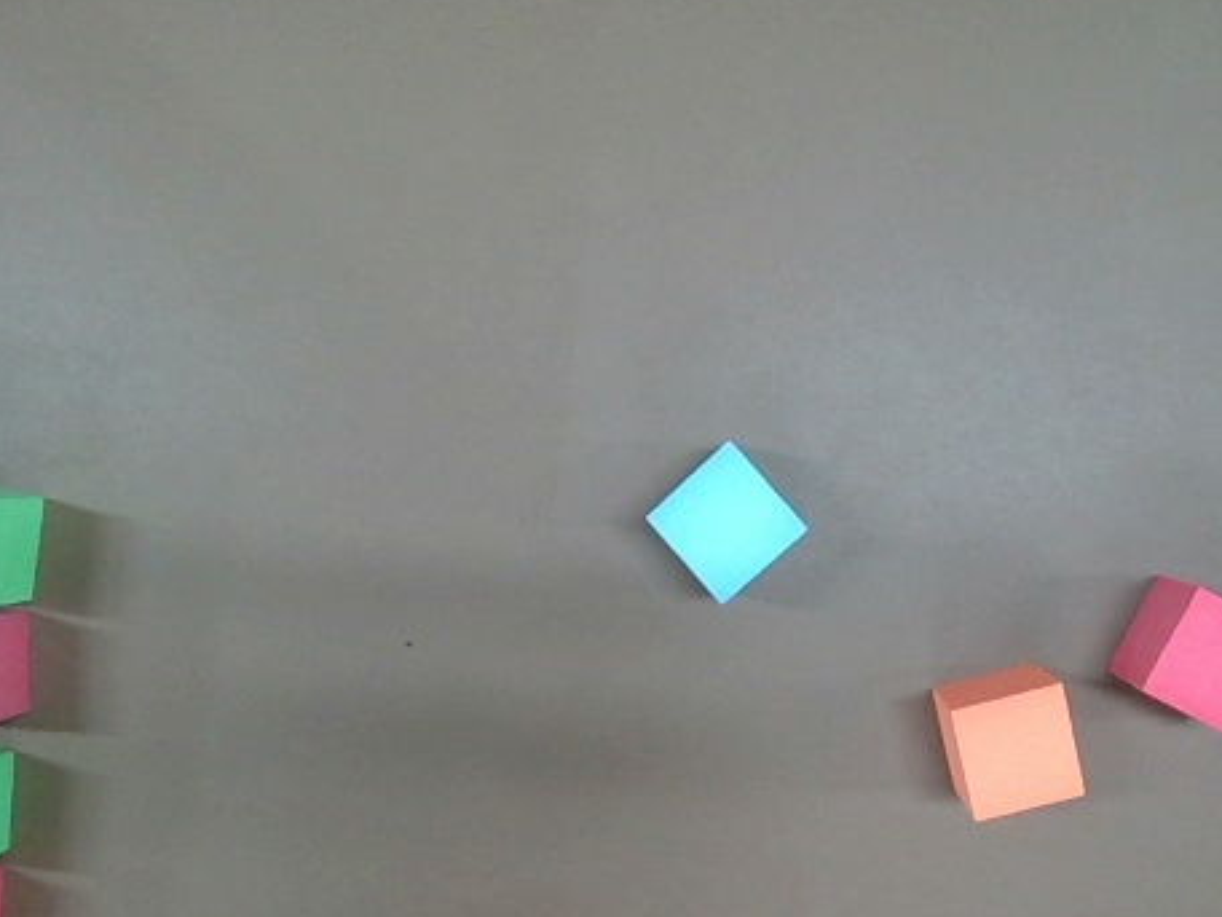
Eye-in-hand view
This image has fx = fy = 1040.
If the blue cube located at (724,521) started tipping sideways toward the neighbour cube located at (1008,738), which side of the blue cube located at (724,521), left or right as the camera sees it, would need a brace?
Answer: Right.
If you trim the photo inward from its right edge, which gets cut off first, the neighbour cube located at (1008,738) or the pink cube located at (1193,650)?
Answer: The pink cube.
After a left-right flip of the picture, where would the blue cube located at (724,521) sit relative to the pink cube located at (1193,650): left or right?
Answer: Right.
